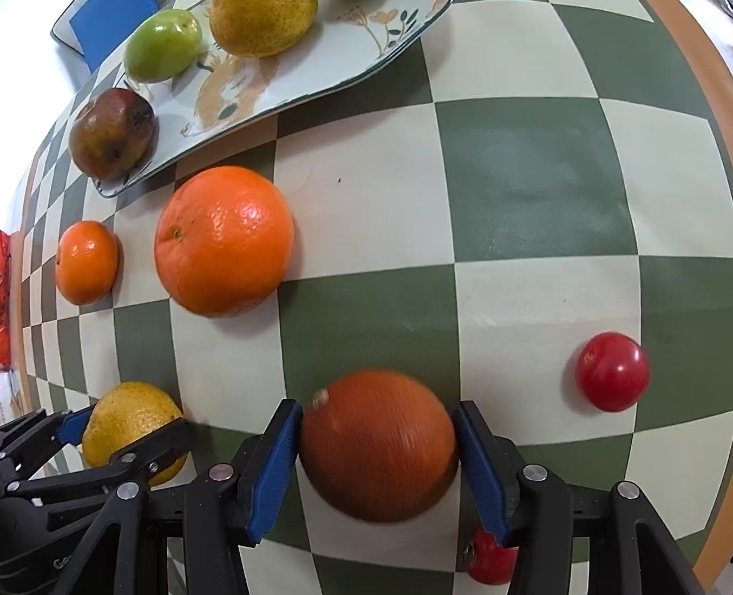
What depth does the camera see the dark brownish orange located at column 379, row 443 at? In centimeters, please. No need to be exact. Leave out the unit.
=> 9
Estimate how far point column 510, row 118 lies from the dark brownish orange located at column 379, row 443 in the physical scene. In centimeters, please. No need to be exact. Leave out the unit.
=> 14
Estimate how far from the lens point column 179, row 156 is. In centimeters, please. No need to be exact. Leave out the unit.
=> 14
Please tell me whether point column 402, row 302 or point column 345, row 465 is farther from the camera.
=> point column 402, row 302
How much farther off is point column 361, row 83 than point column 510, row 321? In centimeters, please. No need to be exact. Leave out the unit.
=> 2
